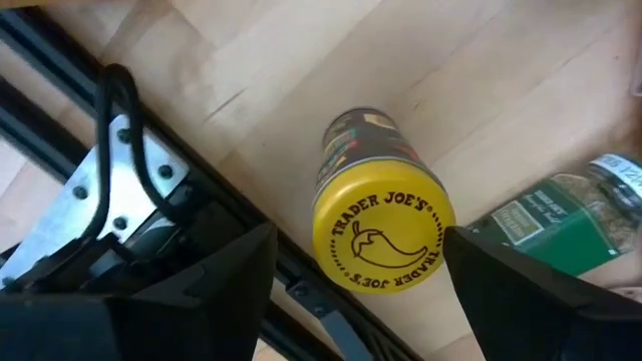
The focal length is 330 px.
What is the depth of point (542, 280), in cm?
6.7
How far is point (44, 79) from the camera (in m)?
0.20
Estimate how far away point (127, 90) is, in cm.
16.0
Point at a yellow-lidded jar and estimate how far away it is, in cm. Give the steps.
Location: (381, 236)
Edges: (316, 193), (453, 212)
Apparent span = √((453 - 316)² + (212 - 193)²) = 138 px
True span ≈ 4.9 cm
Distance = focal length × true span / apparent span = 330 × 4.9 / 138 = 11.7 cm
